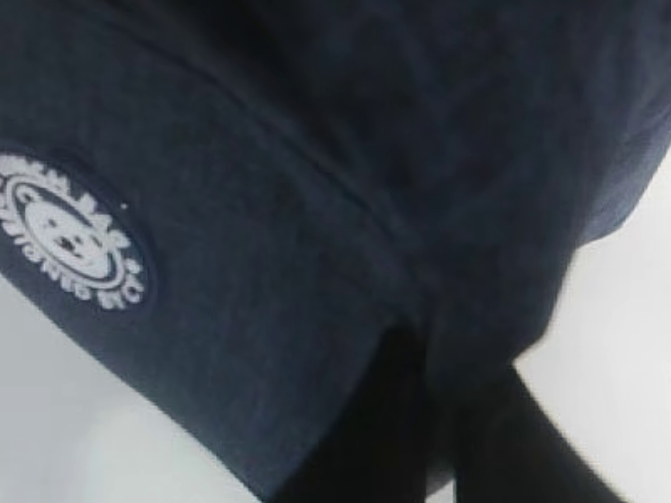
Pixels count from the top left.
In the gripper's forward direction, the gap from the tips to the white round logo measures 3.2cm.
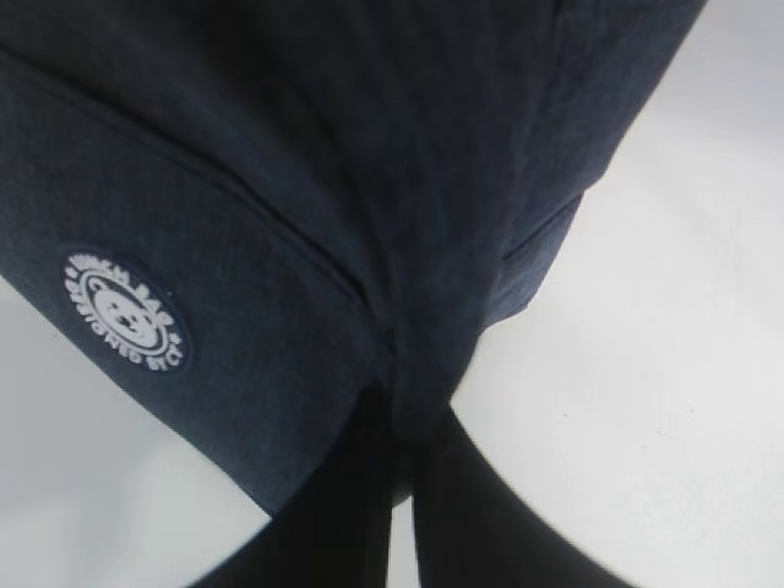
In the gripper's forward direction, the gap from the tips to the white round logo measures 2.9cm.
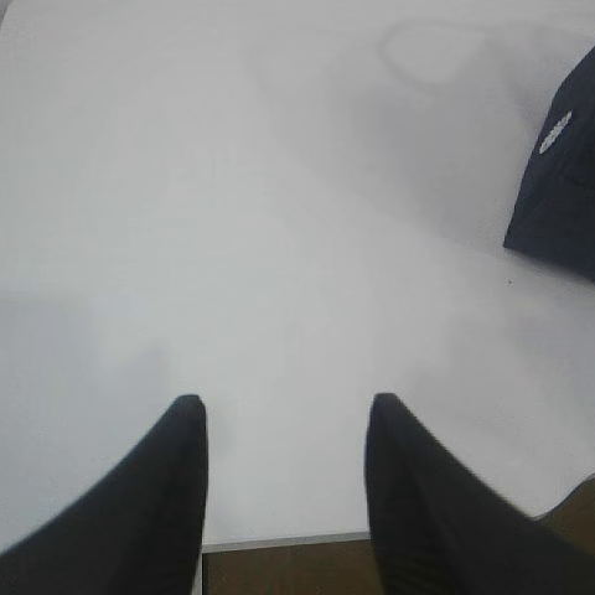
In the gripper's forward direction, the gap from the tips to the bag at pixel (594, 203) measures 28.0cm.
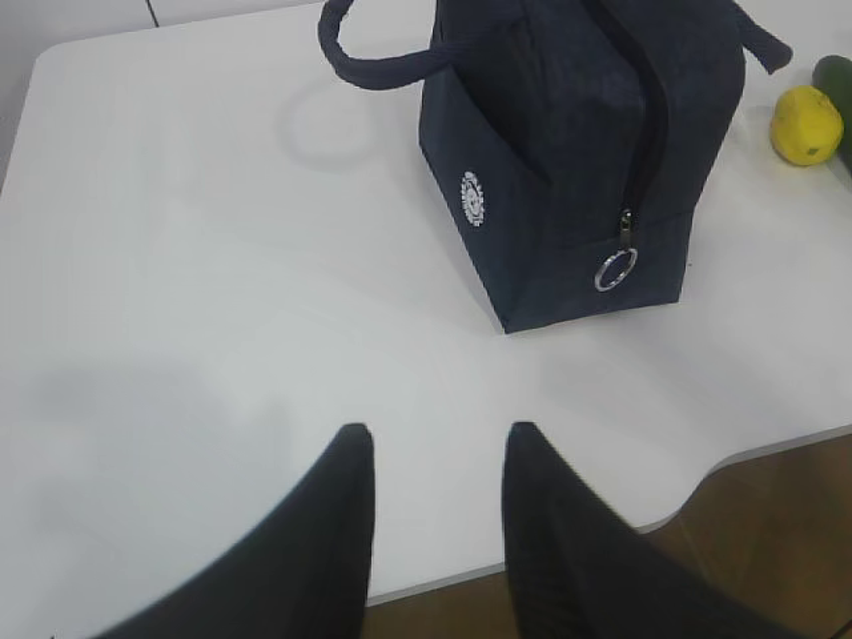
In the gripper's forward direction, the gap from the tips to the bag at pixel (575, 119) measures 20.9cm.
